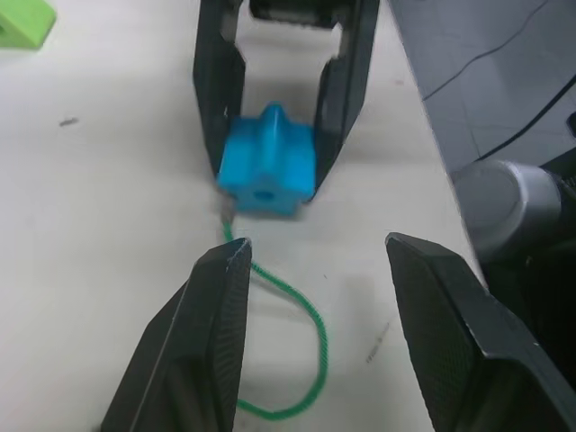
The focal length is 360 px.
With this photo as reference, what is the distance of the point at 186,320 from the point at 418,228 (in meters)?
0.109

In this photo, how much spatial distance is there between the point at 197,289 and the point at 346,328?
6.8 centimetres

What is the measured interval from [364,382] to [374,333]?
0.053 feet

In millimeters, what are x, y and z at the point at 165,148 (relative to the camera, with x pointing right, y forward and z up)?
(-53, 151, 28)

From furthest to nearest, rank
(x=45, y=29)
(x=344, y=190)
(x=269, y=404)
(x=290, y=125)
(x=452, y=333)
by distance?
(x=45, y=29), (x=344, y=190), (x=290, y=125), (x=269, y=404), (x=452, y=333)

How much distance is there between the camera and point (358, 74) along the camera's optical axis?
0.392ft

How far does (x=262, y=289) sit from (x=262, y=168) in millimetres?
42

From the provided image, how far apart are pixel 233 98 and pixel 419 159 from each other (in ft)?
0.291

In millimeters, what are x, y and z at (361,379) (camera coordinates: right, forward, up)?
(23, 111, -52)

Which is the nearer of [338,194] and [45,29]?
[338,194]

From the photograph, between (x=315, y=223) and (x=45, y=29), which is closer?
(x=315, y=223)

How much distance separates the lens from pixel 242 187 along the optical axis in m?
0.118

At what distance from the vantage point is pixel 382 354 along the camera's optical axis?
0.116 metres

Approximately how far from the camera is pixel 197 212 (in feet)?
0.449

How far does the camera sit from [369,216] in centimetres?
14.3

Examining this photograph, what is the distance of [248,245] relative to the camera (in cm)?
9.3

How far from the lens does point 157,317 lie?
66 millimetres

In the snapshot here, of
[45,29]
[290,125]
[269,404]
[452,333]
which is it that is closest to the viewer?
[452,333]

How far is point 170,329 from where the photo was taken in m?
0.061

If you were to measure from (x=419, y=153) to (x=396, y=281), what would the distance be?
0.091m

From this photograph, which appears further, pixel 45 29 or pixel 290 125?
pixel 45 29

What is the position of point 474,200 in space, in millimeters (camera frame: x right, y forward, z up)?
(162, 303, 13)

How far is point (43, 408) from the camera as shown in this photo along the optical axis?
101 mm
